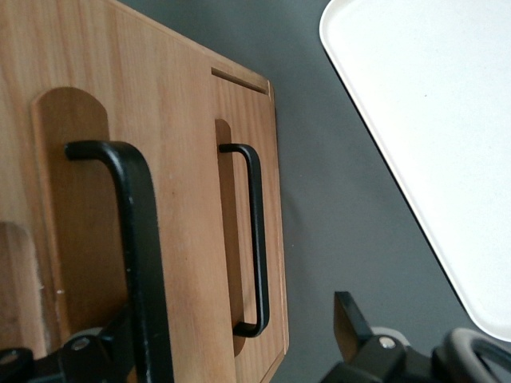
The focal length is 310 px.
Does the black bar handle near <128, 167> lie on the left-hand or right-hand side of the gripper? Left.
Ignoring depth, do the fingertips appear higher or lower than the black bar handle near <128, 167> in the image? Lower.
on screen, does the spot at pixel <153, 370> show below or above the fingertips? Below.
